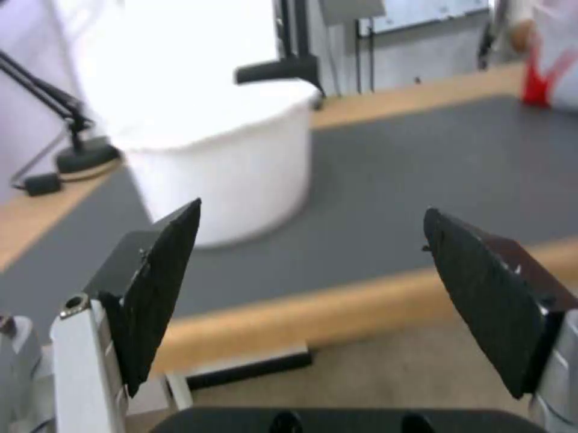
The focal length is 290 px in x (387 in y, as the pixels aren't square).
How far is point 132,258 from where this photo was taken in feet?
0.30

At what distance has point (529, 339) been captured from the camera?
2.97 inches

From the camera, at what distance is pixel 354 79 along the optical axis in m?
2.95

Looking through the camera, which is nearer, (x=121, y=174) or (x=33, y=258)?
(x=33, y=258)

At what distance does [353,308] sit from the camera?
0.774 ft

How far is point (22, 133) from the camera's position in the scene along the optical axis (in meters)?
0.76

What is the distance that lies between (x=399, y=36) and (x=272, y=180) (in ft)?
10.47

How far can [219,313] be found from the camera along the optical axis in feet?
0.77

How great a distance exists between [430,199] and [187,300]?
25.9 centimetres

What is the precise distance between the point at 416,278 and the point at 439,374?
3.266 ft

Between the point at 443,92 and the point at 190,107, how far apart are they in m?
0.56

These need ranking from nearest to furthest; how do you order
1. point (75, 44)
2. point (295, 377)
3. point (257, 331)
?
1. point (257, 331)
2. point (75, 44)
3. point (295, 377)

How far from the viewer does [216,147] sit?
0.26m

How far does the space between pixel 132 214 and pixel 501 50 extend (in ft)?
7.90

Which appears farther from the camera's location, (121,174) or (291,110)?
(121,174)

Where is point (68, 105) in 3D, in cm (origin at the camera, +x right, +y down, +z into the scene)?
(-46.7, -18.0, 61.7)

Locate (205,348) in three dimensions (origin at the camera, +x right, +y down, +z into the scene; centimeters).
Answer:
(-6.5, 7.6, 22.9)

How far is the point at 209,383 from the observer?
117.4 cm

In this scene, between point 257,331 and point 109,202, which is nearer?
point 257,331

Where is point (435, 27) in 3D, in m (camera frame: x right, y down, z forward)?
(1.487, -1.449, 2.961)

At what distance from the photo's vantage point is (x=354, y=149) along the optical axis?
46.9 centimetres

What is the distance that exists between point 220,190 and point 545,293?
0.24 meters

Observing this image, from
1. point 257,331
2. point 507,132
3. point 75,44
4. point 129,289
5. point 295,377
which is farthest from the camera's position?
point 295,377
